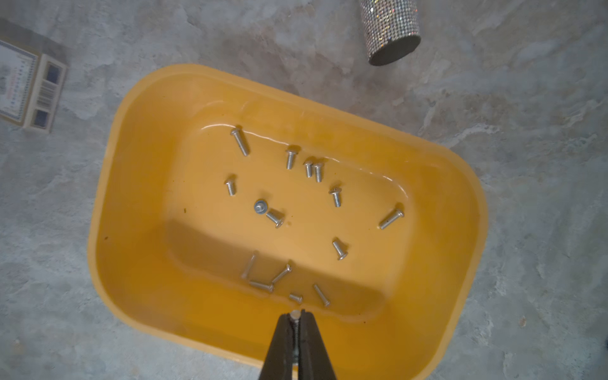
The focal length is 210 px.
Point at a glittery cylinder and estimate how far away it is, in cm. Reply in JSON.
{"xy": [389, 17], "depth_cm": 15.8}
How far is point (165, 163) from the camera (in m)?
0.192
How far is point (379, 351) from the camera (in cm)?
17.1
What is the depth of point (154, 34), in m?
0.194
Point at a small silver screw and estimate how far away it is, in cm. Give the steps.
Position in the image: (397, 214)
Edge pixels: (378, 225), (401, 211)
Span in pixels = √((401 − 378)² + (225 − 211)²) = 27 px
Physical span ≈ 2.4 cm
Distance from the camera = focal length × physical span / span in pixels = 210 × 2.4 / 27 = 18.7 cm
